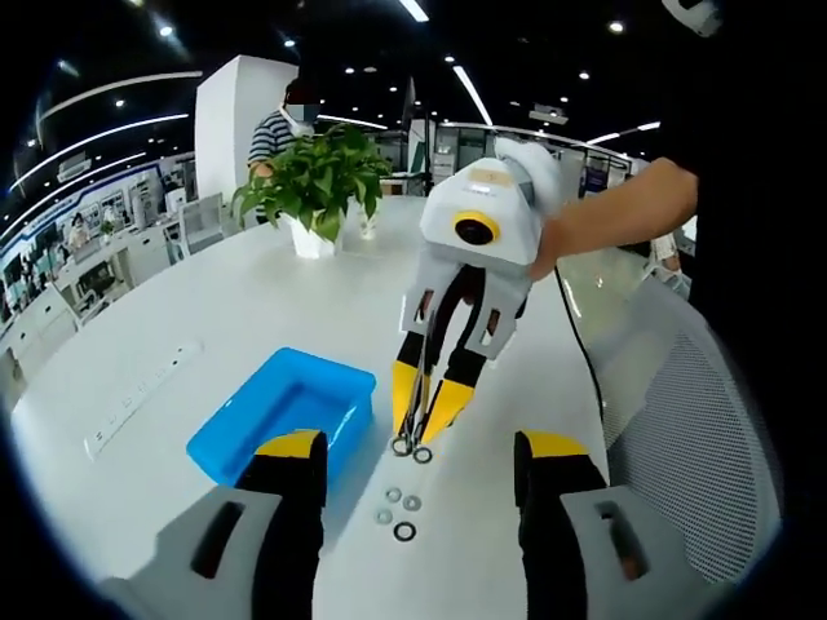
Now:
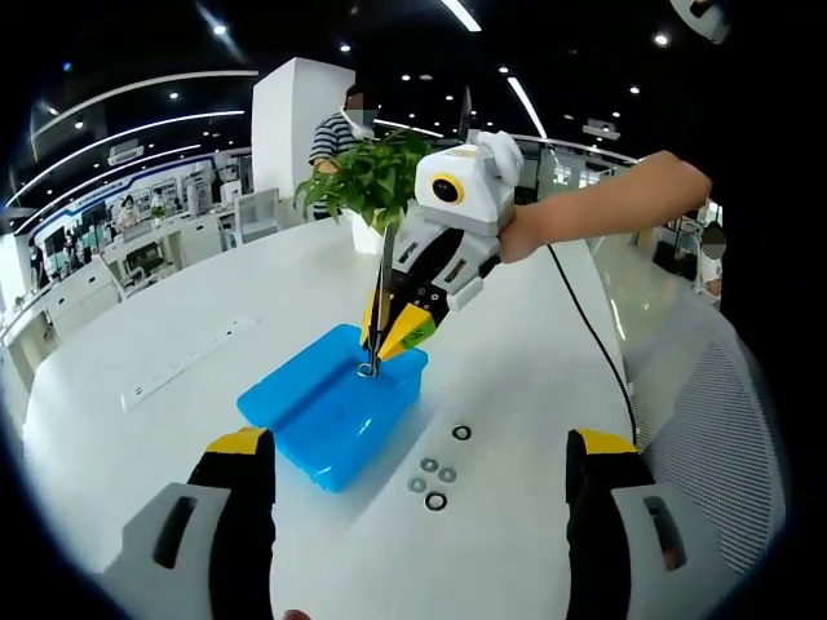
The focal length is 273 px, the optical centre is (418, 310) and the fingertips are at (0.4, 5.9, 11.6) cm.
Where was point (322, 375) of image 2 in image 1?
[267, 408]
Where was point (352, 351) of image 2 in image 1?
[296, 378]
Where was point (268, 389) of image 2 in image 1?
[215, 430]
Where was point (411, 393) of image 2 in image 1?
[363, 419]
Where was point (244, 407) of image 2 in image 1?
[194, 452]
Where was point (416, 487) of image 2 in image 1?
[382, 519]
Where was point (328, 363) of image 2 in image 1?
[273, 394]
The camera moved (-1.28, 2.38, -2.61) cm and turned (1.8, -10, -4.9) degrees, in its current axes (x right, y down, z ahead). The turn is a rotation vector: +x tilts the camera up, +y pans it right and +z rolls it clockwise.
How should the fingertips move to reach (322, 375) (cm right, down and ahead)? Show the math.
Match in image 1: (267, 408)
Lens distortion: too large to triangulate
Depth by eye ≈ 30.1 cm
Right of the camera ≈ -11.3 cm
Down from the camera ≈ 7.6 cm
Offset = (right, down, depth) − fingertips = (-11.3, 7.6, 30.1) − (0.4, 5.9, 11.6) = (-11.7, 1.7, 18.5) cm
Between the fingers? no
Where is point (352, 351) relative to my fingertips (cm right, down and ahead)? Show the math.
Match in image 1: (296, 378)
Lens distortion: too large to triangulate
Depth by eye ≈ 33.4 cm
Right of the camera ≈ -8.3 cm
Down from the camera ≈ 5.2 cm
Offset = (right, down, depth) − fingertips = (-8.3, 5.2, 33.4) − (0.4, 5.9, 11.6) = (-8.7, -0.7, 21.8) cm
Between the fingers? no
